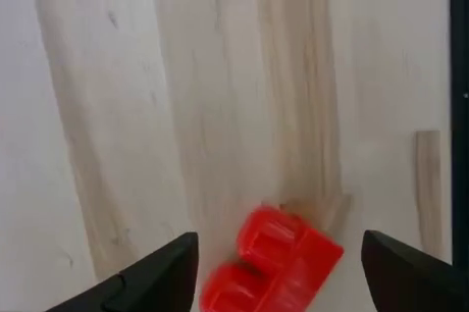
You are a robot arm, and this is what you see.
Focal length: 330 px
**What planar nudge makes the fingers point straight at the red brick at pixel (271, 282)? Round it.**
Needs 0.00 m left and 0.03 m down to point at the red brick at pixel (271, 282).

**Approach-axis distance from fingertips to the red brick at pixel (271, 282), please. Round it.**
Close to 0.02 m.

